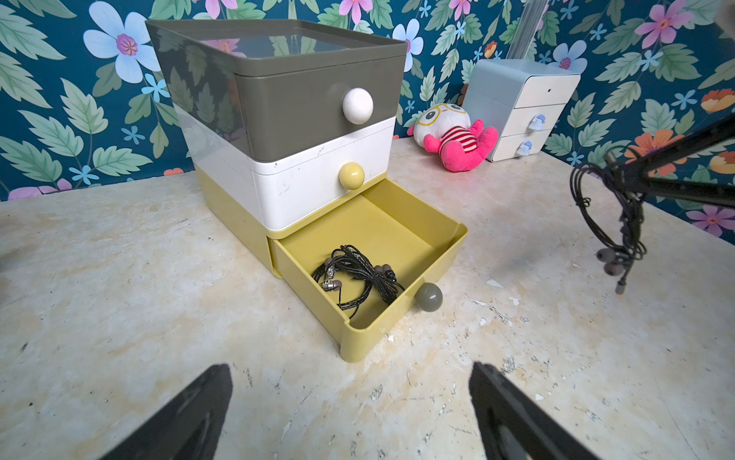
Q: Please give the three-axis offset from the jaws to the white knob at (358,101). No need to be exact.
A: 0 centimetres to the right, then 8 centimetres up, then 19 centimetres forward.
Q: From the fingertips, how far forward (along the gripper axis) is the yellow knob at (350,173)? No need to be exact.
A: Roughly 21 centimetres.
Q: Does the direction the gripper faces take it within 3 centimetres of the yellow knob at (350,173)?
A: Yes.
